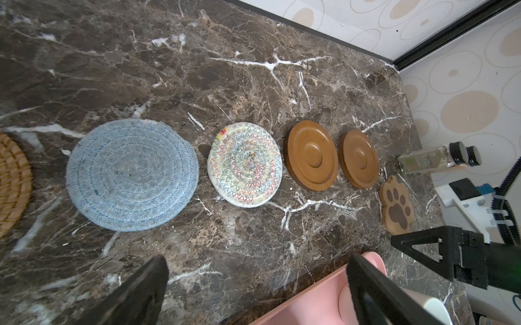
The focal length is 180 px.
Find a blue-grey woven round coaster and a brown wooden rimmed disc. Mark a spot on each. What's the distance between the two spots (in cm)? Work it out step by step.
Blue-grey woven round coaster: pixel (132, 176), depth ≈ 17.4 cm
Brown wooden rimmed disc: pixel (310, 150), depth ≈ 29.7 cm
Difference across the image ≈ 20.7 cm
Depth difference = 29.7 − 17.4 = 12.3 cm
Distance = √(difference across the image² + depth difference²) = √(20.7² + 12.3²) = 24.1 cm
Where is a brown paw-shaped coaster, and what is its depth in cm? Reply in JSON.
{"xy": [397, 207], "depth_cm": 39.4}
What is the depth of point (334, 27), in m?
0.436
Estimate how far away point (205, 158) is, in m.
0.219
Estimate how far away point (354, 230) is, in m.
0.318
